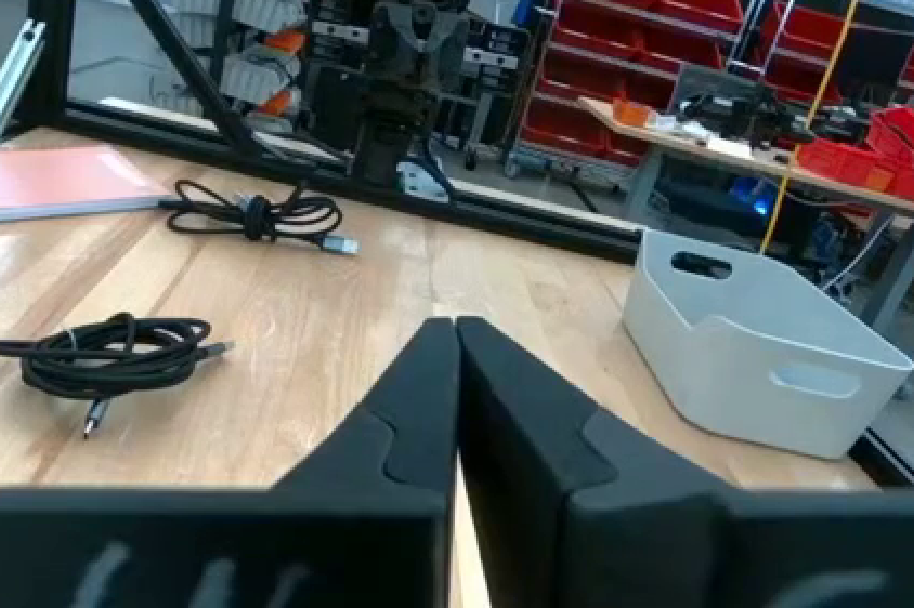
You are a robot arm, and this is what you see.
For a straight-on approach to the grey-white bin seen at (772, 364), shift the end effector 23.3 centimeters right and 18.1 centimeters down.
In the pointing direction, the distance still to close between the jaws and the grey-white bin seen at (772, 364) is 28.3 centimeters.
